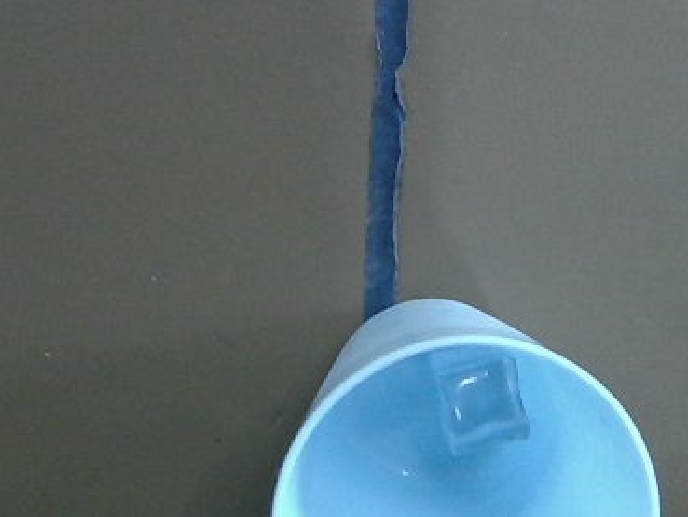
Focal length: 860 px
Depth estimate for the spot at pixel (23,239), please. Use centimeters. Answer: It's roughly 24.7cm from the lens.
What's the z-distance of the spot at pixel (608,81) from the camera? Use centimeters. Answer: It's 23.8cm away.
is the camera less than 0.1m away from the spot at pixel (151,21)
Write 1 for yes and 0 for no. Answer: 0
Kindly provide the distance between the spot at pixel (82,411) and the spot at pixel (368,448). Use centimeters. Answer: ~8.2cm
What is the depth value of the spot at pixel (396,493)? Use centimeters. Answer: Estimated at 24.2cm.
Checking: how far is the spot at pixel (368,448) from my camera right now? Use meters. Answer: About 0.249m.
